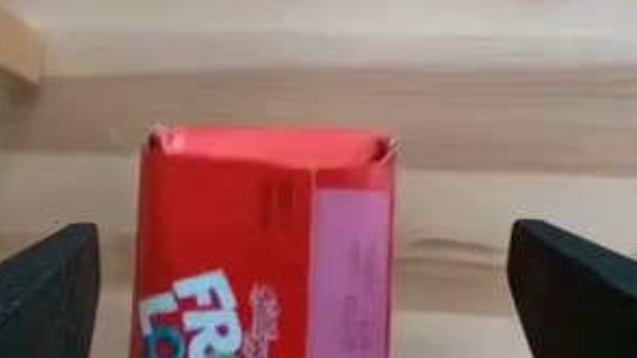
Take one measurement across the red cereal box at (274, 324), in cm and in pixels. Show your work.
Physical size ~ 3.8 cm
Edge pixels: (132, 321), (387, 328)
Size in pixels = sqrt((387 - 132)**2 + (328 - 321)**2) = 255 px
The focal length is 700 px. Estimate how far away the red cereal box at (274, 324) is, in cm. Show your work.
Distance = focal length * physical size / size in pixels = 700 * 3.8 / 255 = 10.4 cm
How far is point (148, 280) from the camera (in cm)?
10.6
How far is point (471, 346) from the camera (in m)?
0.215
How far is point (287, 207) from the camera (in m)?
0.104
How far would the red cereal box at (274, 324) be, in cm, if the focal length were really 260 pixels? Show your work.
Distance = focal length * physical size / size in pixels = 260 * 3.8 / 255 = 3.9 cm
